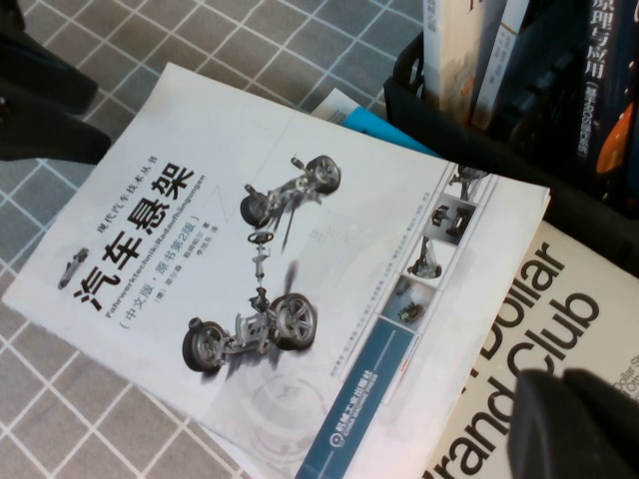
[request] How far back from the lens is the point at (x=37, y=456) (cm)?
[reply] Roughly 40.6 centimeters
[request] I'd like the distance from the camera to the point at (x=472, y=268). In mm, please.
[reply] Roughly 319 millimeters
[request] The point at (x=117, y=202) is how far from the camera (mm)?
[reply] Roughly 382 millimeters
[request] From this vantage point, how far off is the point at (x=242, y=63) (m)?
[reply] Roughly 0.513 meters
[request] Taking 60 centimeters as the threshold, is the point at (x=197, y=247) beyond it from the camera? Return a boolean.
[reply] False
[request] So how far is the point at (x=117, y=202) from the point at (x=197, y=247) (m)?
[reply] Roughly 0.066 meters
